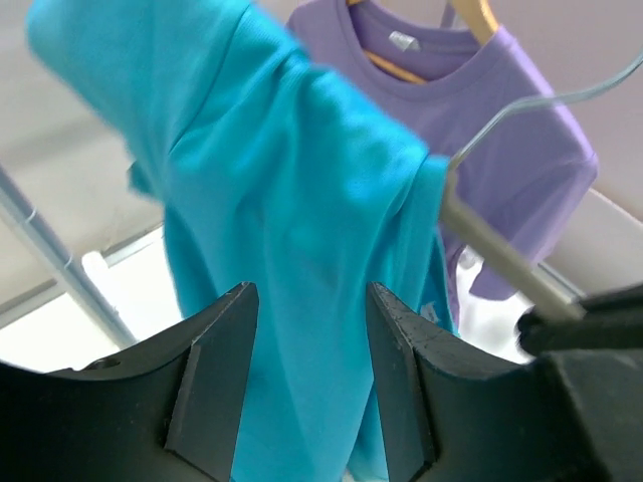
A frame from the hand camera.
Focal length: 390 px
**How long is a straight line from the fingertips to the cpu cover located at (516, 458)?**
No cpu cover in view, so I can't say.

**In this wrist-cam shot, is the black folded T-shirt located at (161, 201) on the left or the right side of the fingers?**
I can't see the black folded T-shirt here.

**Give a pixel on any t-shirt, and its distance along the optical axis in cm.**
(281, 201), 17.1 centimetres

